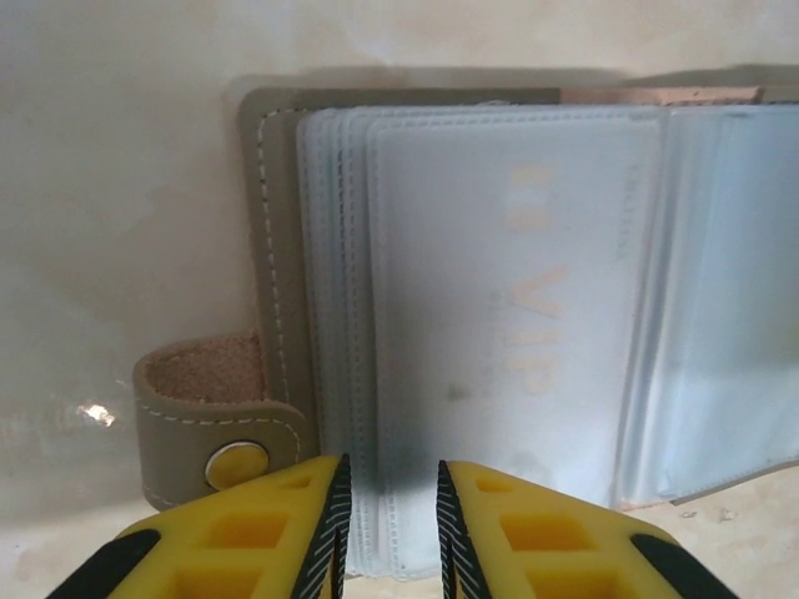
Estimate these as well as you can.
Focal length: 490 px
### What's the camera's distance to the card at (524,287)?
about 4 inches

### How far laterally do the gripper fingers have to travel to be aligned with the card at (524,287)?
1 inch to the right

